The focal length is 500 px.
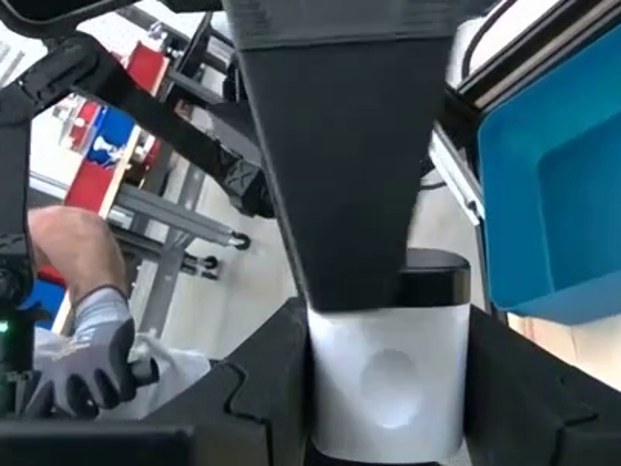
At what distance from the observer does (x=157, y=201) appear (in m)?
3.410

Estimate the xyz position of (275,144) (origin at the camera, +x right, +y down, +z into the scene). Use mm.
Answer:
(-5, -12, 68)

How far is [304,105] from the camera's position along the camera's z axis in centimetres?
6.7

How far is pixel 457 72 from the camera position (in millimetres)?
597

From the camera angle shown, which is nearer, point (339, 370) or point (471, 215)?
point (339, 370)

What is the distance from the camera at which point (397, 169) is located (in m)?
0.069

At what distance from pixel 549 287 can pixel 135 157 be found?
3.676 metres

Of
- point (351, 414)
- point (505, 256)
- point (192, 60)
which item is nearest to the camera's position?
point (351, 414)

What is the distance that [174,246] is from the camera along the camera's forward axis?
3899 millimetres

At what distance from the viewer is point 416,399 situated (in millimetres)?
84

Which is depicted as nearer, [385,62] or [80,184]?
[385,62]

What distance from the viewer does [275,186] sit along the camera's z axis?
6.9 centimetres

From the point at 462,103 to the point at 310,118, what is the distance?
48.4 centimetres

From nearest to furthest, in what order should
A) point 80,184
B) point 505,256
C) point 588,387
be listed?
point 588,387 < point 505,256 < point 80,184

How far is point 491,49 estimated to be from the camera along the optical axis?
0.556m

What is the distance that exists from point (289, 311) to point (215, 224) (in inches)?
138.44

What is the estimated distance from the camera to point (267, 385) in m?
0.068

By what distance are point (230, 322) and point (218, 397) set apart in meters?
3.343

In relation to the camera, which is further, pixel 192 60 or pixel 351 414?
pixel 192 60

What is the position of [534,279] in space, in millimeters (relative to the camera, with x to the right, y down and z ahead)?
(173, 36, 374)

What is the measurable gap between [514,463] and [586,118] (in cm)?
40.6

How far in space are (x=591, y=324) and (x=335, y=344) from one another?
12.95 inches

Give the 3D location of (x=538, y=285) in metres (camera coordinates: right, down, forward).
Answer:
(0.176, 0.041, 0.373)
